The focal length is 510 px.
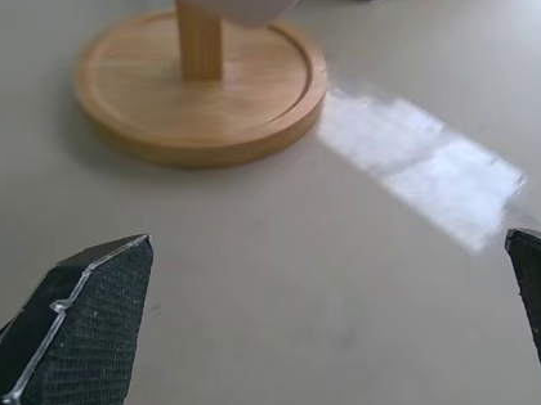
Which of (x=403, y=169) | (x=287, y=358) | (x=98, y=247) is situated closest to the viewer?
(x=98, y=247)

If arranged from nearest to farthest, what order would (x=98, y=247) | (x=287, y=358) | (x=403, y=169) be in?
(x=98, y=247)
(x=287, y=358)
(x=403, y=169)

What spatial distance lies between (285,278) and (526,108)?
0.160 metres

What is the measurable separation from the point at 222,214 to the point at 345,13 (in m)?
0.173

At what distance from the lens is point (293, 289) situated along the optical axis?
18.2 centimetres

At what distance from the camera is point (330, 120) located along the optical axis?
244 millimetres

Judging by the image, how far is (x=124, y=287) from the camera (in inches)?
3.50

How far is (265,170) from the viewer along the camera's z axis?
222mm

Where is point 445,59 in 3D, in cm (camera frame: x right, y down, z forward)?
(9.7, -8.0, 27.9)

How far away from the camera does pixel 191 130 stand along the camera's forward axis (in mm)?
224

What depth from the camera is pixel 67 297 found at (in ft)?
0.230

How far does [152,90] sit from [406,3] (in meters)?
0.180

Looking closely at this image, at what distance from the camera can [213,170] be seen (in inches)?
8.70

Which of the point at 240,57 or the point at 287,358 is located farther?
the point at 240,57

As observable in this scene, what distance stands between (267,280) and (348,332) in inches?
1.34

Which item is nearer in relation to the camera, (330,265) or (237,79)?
(330,265)

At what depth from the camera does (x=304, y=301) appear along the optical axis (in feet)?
0.587

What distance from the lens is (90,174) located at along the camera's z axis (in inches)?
8.55

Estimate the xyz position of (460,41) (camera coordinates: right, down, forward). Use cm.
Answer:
(11.1, -9.4, 29.2)

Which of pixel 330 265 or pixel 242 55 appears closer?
pixel 330 265

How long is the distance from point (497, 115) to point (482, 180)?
4.9 centimetres

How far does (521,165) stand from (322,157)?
9.0cm

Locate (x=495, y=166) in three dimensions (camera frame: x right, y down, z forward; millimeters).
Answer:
(101, -16, 225)
